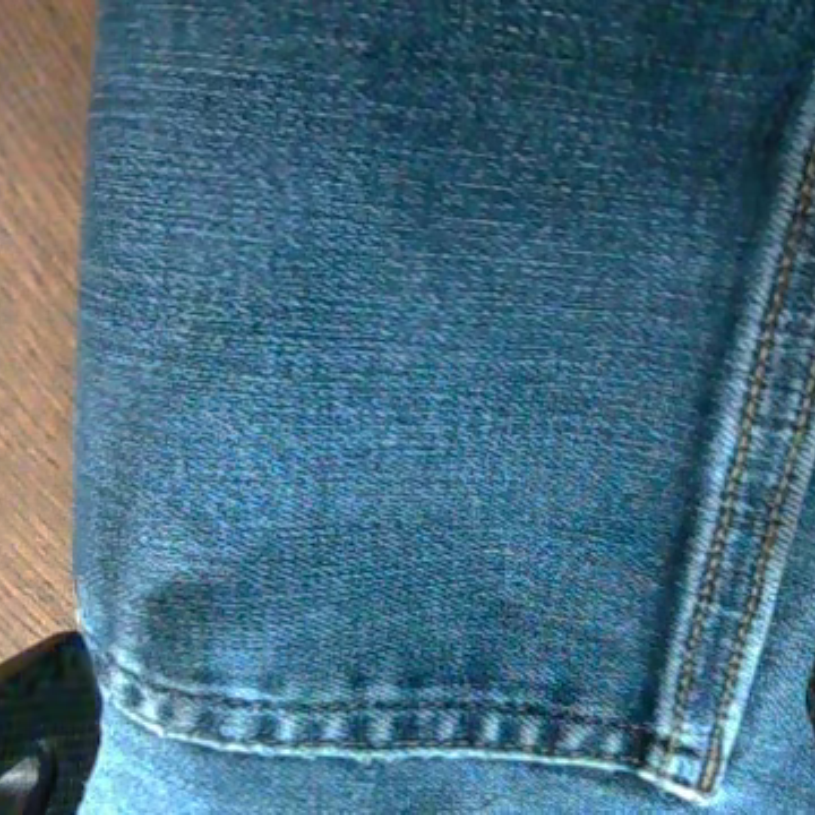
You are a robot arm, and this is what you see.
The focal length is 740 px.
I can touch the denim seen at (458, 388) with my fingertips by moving 1 mm to the right, 29 mm up and 25 mm forward.
